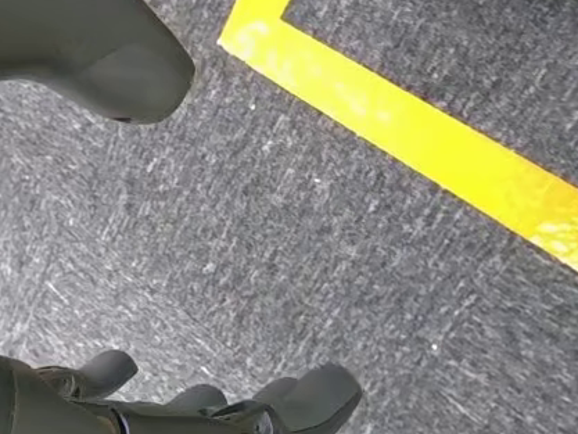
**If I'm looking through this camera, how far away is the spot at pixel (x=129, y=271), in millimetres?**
740 mm

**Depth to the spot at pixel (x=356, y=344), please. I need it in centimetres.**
62.4 cm

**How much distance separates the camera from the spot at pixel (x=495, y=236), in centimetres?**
56.0 cm

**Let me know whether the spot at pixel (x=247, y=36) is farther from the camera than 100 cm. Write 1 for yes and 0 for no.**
0

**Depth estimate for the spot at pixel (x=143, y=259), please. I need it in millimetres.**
730 mm

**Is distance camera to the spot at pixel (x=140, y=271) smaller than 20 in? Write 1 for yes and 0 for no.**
0

